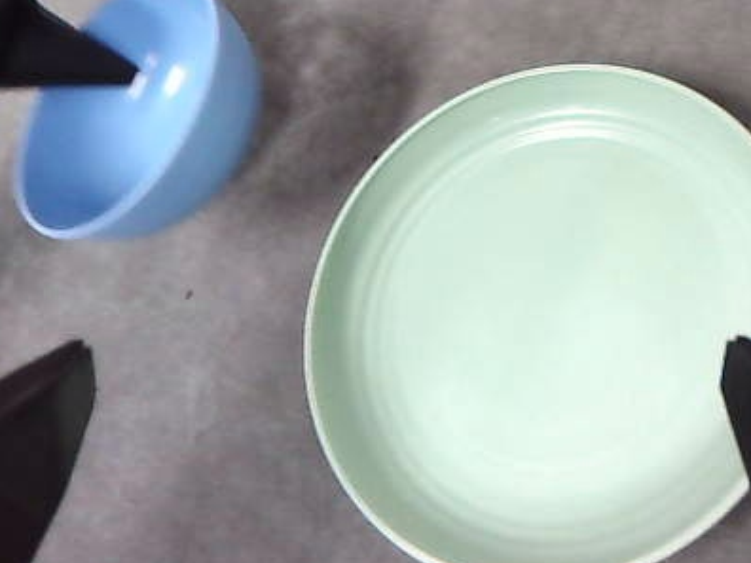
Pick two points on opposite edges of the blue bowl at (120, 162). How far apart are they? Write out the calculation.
True span ≈ 13.0 cm
Opposite edges: (62, 238), (223, 8)
Apparent span = sqrt((223 - 62)^2 + (238 - 8)^2) = 281 px
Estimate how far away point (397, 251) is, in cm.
37.5
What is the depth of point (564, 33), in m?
0.40
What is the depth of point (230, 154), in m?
0.40
